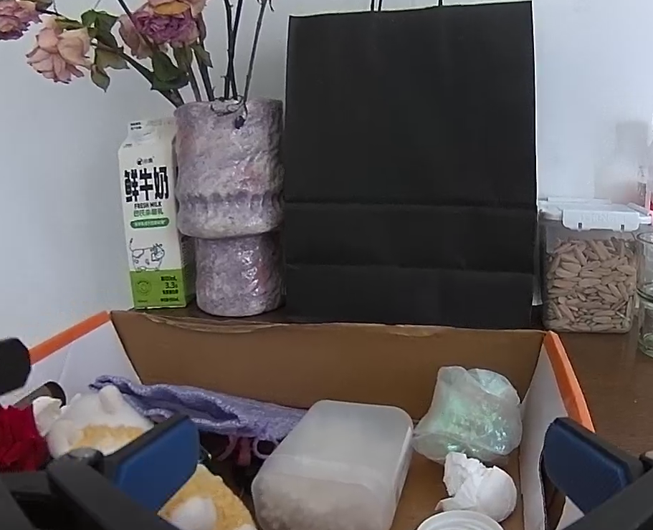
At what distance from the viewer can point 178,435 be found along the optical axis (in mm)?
118

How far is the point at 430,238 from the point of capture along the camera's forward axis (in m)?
0.52

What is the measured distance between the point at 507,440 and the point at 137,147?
53.7 cm

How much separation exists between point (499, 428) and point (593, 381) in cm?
17.9

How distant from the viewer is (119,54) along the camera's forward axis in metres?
0.54

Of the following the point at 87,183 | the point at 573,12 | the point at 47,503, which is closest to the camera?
the point at 47,503

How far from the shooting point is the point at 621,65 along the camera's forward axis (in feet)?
1.69

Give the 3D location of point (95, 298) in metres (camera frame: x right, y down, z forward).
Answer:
(-0.378, 0.050, 0.814)

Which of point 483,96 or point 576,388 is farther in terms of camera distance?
point 483,96

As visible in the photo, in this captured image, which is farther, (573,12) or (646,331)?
(573,12)

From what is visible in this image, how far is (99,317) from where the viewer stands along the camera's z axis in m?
0.39

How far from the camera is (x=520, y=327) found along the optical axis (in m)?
0.50

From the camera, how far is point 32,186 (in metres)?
0.81

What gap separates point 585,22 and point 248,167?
419 mm

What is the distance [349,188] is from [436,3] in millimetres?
251

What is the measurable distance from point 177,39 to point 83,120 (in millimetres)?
351

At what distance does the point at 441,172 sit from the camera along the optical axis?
1.650 feet

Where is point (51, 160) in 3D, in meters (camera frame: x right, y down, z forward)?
(-0.454, -0.175, 0.786)

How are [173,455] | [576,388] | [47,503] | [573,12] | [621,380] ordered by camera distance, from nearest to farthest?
1. [47,503]
2. [173,455]
3. [576,388]
4. [621,380]
5. [573,12]

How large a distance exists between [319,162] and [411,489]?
355mm

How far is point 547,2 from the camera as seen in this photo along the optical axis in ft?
1.72

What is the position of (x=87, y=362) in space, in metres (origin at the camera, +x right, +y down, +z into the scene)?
(-0.179, 0.070, 0.365)

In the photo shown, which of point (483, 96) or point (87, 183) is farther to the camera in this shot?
point (87, 183)
